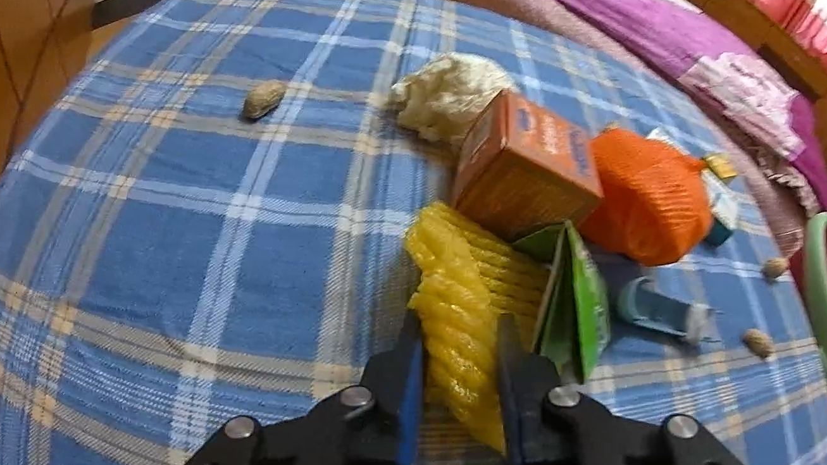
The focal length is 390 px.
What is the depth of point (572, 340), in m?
0.124
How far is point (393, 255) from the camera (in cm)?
15.2
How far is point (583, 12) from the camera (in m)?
0.775
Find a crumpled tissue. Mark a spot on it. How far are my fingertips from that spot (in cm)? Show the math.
Where the fingertips would meet: pixel (465, 325), depth ≈ 13.1 cm
Crumpled tissue: pixel (451, 90), depth ≈ 17.9 cm
Forward = object depth - fingertip depth = 17.9 - 13.1 = 4.8 cm
Right of the fingertips ≈ -0.7 cm
Down from the fingertips ≈ -9.9 cm
Straight-line distance = √(forward² + right² + down²) = √(4.8² + (-0.7)² + (-9.9)²) = 11.0 cm
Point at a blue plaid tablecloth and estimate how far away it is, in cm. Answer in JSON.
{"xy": [186, 247], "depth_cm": 12.3}
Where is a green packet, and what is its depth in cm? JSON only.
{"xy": [571, 305], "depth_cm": 12.3}
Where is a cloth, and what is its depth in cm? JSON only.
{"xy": [280, 216], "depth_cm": 14.6}
